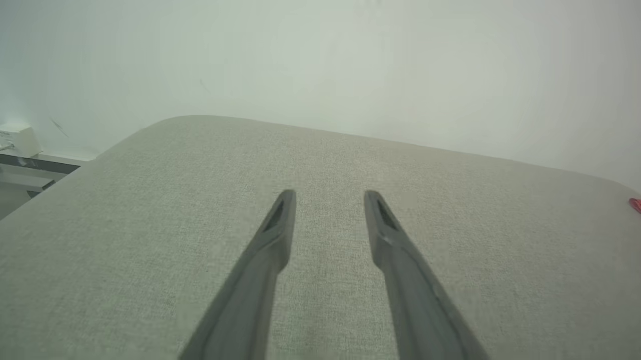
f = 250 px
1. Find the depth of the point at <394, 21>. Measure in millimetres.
approx. 528 mm
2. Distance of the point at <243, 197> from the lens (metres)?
approx. 0.267 m
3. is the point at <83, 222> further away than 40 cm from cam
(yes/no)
no
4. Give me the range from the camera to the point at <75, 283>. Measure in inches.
approx. 6.8 in
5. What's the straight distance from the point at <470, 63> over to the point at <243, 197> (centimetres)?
approx. 60.6 cm
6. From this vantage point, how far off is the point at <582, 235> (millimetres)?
approx. 287 mm
